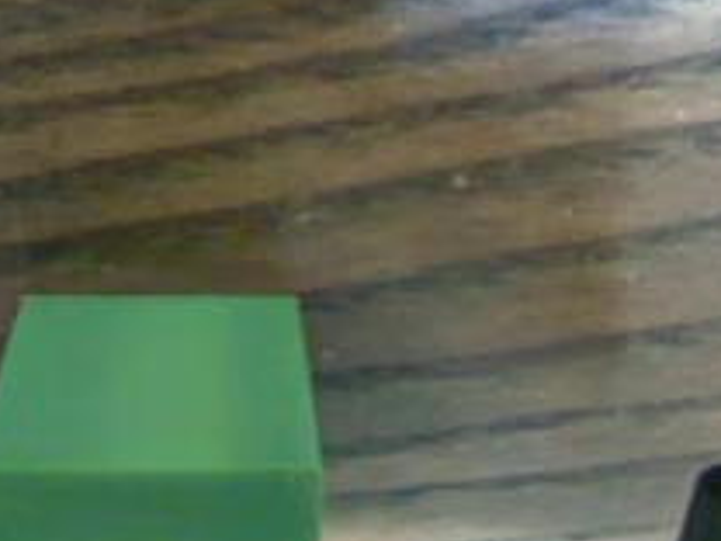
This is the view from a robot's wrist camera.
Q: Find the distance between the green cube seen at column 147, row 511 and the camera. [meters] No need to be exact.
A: Its depth is about 0.08 meters.
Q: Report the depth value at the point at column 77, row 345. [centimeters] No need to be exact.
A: I'd estimate 10 centimeters.
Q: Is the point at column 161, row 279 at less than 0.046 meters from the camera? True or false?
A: false
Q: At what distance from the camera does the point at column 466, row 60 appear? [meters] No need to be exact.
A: About 0.10 meters from the camera.
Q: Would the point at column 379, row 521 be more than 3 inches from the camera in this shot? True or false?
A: true
